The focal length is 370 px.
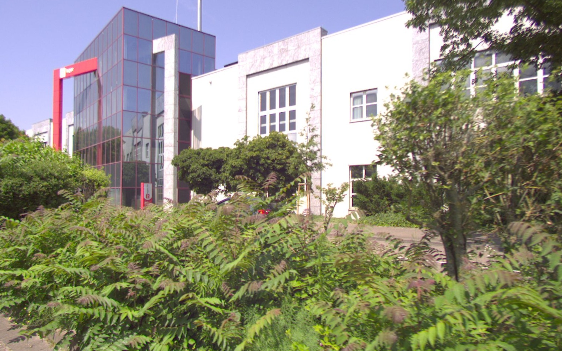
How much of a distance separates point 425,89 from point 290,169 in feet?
63.9

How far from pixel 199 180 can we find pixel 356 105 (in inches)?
477

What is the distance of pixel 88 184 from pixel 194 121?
93.5 feet

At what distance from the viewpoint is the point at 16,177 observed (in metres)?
6.46

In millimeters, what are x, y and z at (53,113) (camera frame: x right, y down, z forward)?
(-26811, -7154, 41528)

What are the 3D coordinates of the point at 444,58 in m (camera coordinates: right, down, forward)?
(1.06, -0.74, 2.51)

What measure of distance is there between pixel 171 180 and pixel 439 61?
32.1m

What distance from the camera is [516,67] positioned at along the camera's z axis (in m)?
2.91

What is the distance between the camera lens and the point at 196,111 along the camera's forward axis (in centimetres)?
3649

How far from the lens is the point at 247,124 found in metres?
32.2

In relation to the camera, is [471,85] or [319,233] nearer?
[471,85]

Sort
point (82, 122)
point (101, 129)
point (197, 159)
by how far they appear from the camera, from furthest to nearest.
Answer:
point (82, 122) → point (101, 129) → point (197, 159)

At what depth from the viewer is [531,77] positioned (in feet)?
8.26

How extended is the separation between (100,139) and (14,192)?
109 feet

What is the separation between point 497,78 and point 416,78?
0.55m

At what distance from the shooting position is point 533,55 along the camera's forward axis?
2.85 meters

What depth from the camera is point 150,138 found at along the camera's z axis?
3381 centimetres

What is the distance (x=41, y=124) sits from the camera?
61635mm

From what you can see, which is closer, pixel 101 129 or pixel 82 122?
pixel 101 129

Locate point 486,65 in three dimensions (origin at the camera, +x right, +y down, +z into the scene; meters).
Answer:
(1.55, -0.81, 2.96)

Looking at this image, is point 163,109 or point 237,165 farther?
point 163,109

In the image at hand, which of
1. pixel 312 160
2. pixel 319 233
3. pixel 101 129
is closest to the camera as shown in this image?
pixel 319 233

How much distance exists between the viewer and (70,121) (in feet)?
177
